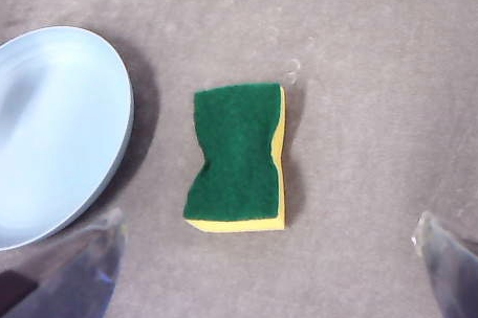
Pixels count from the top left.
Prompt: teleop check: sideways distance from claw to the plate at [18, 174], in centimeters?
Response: It's 21.8cm left.

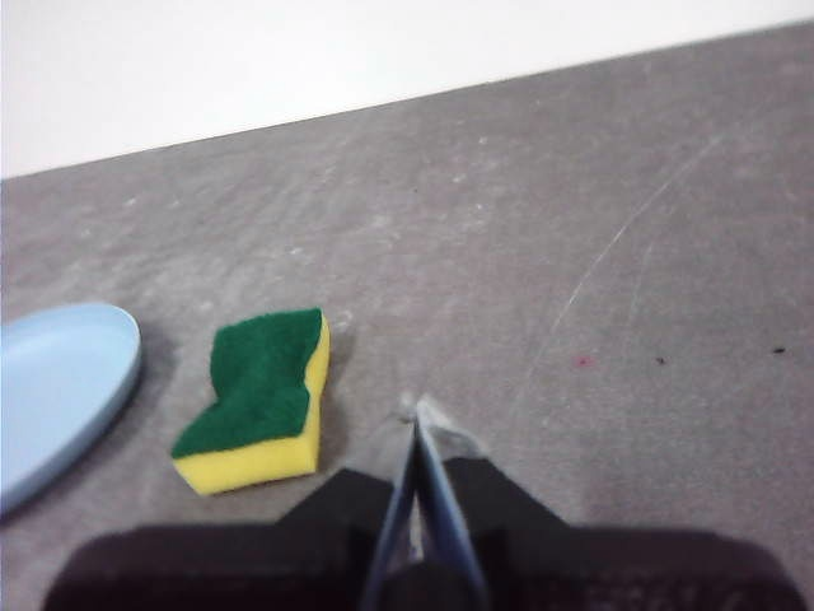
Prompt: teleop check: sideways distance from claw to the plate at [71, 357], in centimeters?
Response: It's 25.1cm left.

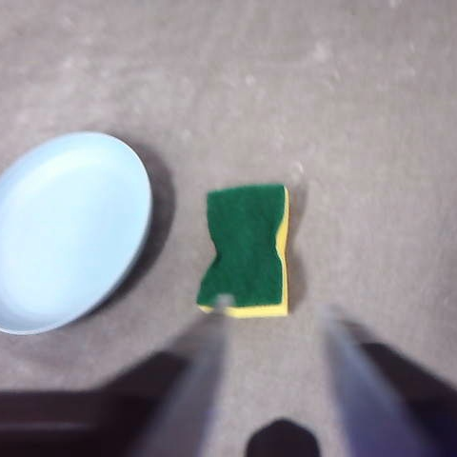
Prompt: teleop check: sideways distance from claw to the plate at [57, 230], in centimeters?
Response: It's 21.3cm left.

